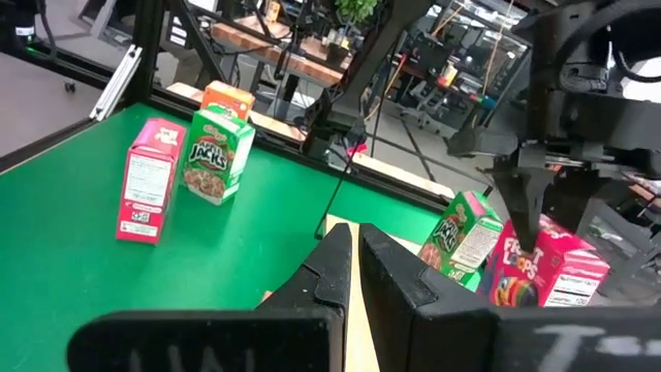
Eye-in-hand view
Please tell me the depth of the spot at 471,253 as seen from the camera.
about 15.7 inches
What's the distance between the spot at 528,198 and the spot at 471,253?
about 5.5 inches
what depth is the spot at 482,115 at
about 182.0 inches
camera to the spot at 260,267 distance pls
about 16.6 inches
What is the direct line distance between the spot at 482,115 and the spot at 407,83?
about 45.8 inches
What's the distance from my viewpoint to the spot at 407,83?
about 174.5 inches
What distance is the spot at 528,198 from the camera at?
about 10.9 inches
At what distance from the camera does the spot at 190,155 appear?
about 18.3 inches
